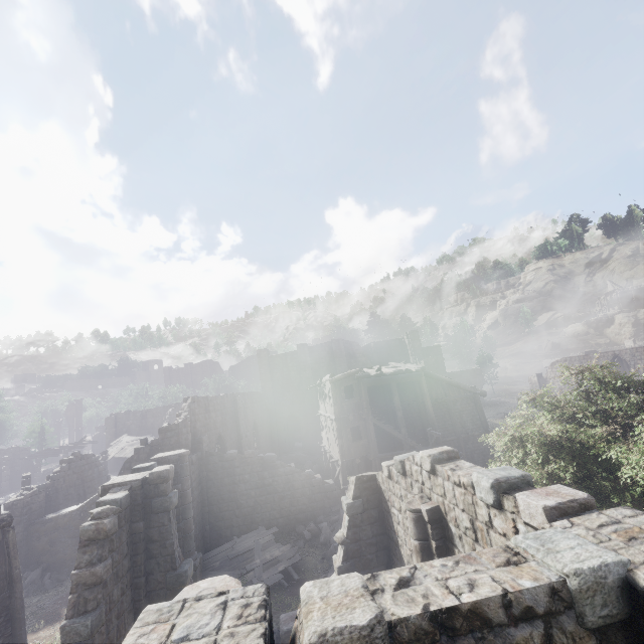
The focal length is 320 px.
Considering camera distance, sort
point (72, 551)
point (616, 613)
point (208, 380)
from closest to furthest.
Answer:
point (616, 613)
point (72, 551)
point (208, 380)

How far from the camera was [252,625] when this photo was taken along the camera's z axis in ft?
9.50

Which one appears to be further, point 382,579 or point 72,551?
point 72,551

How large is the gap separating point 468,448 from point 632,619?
24336 millimetres

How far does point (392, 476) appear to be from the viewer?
1059 centimetres

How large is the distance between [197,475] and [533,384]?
43834 mm

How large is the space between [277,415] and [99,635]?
29.5m

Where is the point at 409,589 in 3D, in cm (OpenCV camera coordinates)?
(86, 264, 319)

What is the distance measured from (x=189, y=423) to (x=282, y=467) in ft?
21.2

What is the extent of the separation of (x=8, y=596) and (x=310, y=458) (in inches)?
1015

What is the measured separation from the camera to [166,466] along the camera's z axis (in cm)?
1221

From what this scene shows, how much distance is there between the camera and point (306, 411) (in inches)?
1469

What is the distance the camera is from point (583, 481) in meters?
8.37

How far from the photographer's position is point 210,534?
63.4ft

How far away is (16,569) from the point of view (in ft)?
37.2

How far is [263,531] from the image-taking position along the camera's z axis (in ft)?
59.2

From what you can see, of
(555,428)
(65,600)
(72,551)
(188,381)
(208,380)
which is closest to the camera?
(555,428)

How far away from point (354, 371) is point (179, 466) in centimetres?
1249

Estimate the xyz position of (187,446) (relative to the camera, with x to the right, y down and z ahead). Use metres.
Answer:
(-7.95, 7.36, 19.06)

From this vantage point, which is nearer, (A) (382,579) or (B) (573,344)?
(A) (382,579)

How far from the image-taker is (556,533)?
3715mm

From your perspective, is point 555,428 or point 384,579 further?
point 555,428

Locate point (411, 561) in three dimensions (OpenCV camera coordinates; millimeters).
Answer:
(2725, 7342, 9852)
